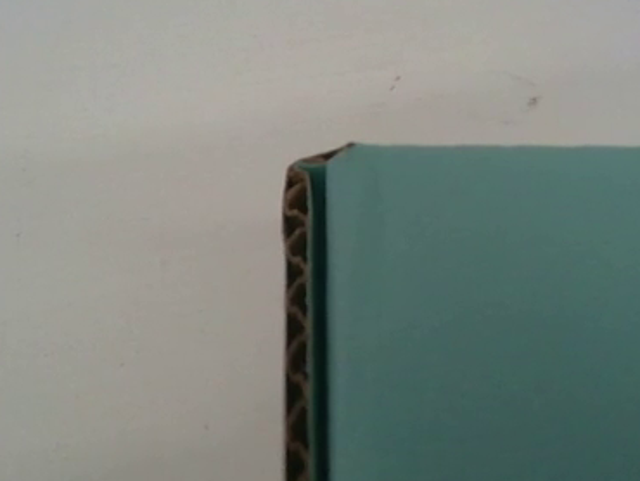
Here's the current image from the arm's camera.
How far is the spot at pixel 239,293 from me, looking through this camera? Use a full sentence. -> Looking through the camera, the spot at pixel 239,293 is about 158 millimeters away.
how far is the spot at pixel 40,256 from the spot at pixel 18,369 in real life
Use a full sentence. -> A string stretched from the spot at pixel 18,369 to the spot at pixel 40,256 would measure 30 millimeters.
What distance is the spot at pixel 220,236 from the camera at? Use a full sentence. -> The z-distance from the camera to the spot at pixel 220,236 is 168 millimeters.
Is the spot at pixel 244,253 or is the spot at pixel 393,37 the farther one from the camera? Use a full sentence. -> Between the spot at pixel 244,253 and the spot at pixel 393,37, the more distant from the lens is the spot at pixel 393,37.
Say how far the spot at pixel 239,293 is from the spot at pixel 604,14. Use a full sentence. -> The real-world distance between the spot at pixel 239,293 and the spot at pixel 604,14 is approximately 138 millimeters.
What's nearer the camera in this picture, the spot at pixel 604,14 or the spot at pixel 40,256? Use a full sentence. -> Between the spot at pixel 604,14 and the spot at pixel 40,256, the one closer to the camera is the spot at pixel 40,256.
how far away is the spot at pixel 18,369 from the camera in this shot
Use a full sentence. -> The scene depth at the spot at pixel 18,369 is 152 millimeters.
